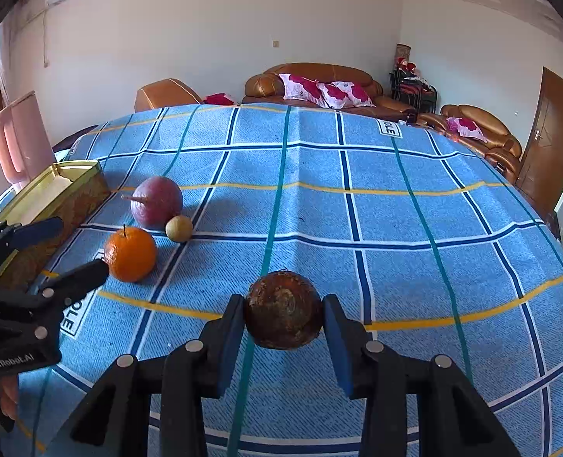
Query: Tell me how far into the scene point (140, 239) sits, measured from the camera. I need it in m.
Result: ~0.159m.
Query: How far is point (114, 341) from me, looking through this camera, in m?
Result: ~0.123m.
Query: When you look at this photo, can you tell me which of the two, point (402, 67) or point (126, 324), is positioned farther away from the camera that took it?
Result: Point (402, 67).
Query: which is deeper point (177, 233) or point (182, 317)
Result: Point (177, 233).
Query: what's the real distance point (402, 67) to point (114, 341)
I need it in m.
Result: ~4.203m.
